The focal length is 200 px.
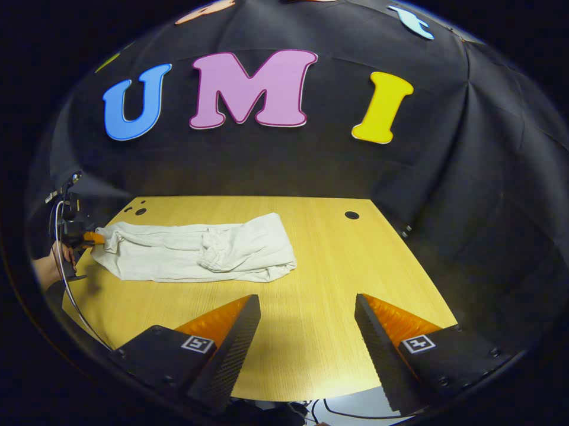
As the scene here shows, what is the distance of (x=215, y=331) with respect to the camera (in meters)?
0.090

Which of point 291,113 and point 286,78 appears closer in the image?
point 286,78

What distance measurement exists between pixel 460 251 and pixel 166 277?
102.1 centimetres

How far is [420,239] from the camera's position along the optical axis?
2.362 ft

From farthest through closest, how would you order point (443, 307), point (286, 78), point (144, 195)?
1. point (144, 195)
2. point (286, 78)
3. point (443, 307)

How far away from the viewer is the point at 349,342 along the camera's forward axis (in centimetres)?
26.6

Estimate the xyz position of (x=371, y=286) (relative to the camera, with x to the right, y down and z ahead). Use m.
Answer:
(0.209, 0.206, 0.398)

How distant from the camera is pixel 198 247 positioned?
497 mm

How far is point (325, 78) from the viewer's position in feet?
1.362

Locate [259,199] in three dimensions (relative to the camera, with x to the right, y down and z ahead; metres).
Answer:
(-0.101, -0.062, 0.772)

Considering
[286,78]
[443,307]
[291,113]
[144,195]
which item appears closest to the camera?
[443,307]

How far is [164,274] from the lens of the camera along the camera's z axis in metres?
0.394

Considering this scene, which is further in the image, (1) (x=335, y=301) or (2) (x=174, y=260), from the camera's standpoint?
(2) (x=174, y=260)

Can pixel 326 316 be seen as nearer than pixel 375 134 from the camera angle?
Yes

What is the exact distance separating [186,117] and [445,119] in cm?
95.8

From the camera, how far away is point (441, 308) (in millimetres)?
294

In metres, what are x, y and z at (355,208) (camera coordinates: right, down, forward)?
(0.293, -0.022, 0.749)

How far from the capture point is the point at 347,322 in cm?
31.3

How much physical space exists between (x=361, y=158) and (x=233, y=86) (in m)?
0.525

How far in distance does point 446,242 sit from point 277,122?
849 mm

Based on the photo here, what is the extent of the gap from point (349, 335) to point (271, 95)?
27.83 inches

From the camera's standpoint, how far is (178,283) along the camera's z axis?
384mm

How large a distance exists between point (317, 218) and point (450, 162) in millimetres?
654
